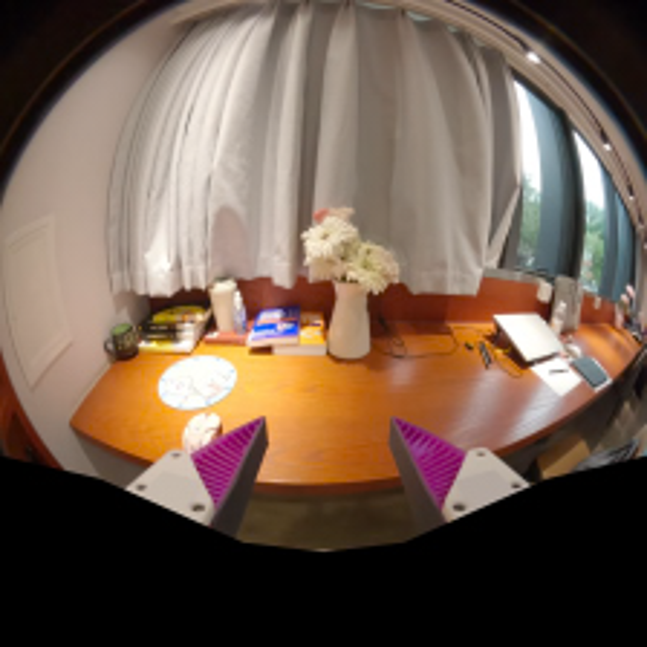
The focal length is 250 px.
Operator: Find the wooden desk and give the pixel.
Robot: (x=319, y=411)
